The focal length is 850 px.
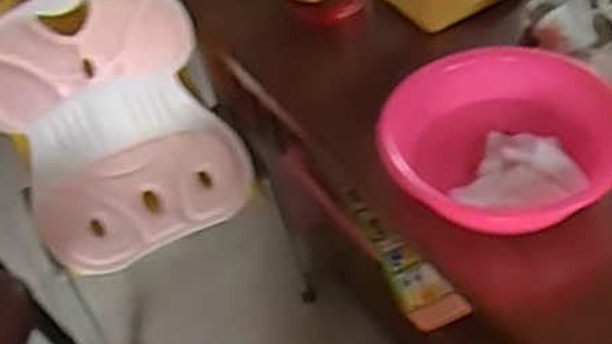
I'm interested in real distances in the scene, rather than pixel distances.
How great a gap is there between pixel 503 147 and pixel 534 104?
0.317ft

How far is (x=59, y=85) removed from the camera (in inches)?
55.50

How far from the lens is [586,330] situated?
3.755 ft

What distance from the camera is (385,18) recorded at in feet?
4.63

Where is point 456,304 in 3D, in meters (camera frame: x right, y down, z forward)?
(0.213, 0.188, 1.188)

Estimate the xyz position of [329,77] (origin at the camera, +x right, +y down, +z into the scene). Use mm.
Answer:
(41, -165, 1483)

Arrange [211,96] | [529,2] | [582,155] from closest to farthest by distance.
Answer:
1. [582,155]
2. [529,2]
3. [211,96]

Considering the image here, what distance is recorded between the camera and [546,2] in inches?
51.70

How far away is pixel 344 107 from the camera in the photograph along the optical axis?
1512 millimetres

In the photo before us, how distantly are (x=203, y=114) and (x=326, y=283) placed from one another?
43.8cm

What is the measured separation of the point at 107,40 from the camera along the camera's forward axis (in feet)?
4.66

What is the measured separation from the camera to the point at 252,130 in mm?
1522

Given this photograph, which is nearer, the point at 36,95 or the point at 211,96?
the point at 36,95

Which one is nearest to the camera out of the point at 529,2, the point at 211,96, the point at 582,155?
the point at 582,155

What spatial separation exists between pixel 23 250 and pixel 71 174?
265 millimetres

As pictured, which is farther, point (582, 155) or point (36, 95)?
point (36, 95)

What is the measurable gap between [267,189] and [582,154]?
1.887ft

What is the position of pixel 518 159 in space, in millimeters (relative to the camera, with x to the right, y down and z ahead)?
(272, -16, 1069)

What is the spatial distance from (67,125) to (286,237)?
0.44 m

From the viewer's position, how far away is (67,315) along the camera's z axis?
1.61 meters

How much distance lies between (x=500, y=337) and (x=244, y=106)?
605 mm

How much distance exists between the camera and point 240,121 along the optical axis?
153.2 cm

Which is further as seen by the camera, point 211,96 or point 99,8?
point 211,96
